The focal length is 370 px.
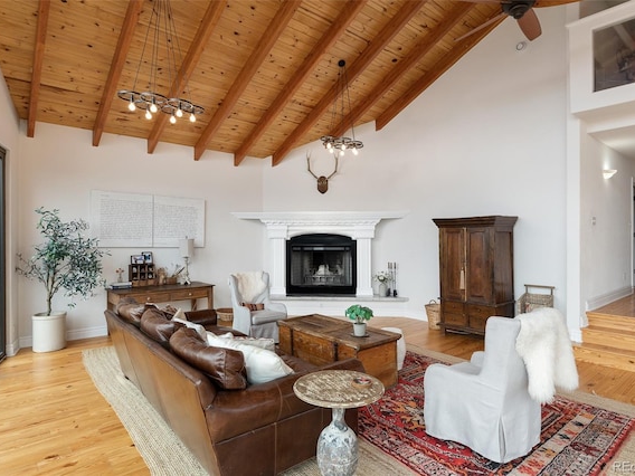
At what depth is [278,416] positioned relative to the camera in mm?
2140

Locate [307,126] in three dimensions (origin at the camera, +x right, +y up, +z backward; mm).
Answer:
(-159, 1929, -6398)

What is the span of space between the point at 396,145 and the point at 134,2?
4.64 metres

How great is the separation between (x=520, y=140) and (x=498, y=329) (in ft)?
13.4

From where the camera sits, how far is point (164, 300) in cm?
556

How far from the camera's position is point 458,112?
6.04 metres

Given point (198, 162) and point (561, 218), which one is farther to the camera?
point (198, 162)

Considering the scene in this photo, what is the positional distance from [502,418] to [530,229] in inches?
147

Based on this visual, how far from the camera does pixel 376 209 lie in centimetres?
707

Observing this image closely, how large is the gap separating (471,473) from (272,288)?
5.32 metres

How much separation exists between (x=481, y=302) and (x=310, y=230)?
338 cm

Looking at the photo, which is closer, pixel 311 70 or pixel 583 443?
pixel 583 443

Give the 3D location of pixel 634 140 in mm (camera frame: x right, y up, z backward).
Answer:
(4444, 1370, -5037)

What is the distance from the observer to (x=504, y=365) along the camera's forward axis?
89.2 inches

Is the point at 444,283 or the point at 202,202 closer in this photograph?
the point at 444,283

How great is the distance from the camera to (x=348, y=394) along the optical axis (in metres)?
1.93

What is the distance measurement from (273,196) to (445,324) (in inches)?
161

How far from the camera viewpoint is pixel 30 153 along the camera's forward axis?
17.0ft

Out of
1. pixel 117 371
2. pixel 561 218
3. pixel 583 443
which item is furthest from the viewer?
pixel 561 218

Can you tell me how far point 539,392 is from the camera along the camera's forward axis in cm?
221

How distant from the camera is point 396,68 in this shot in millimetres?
5834

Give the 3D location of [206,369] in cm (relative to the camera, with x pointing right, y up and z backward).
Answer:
(-63, -75, -211)

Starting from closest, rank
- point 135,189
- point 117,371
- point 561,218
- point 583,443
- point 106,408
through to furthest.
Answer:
point 583,443, point 106,408, point 117,371, point 561,218, point 135,189
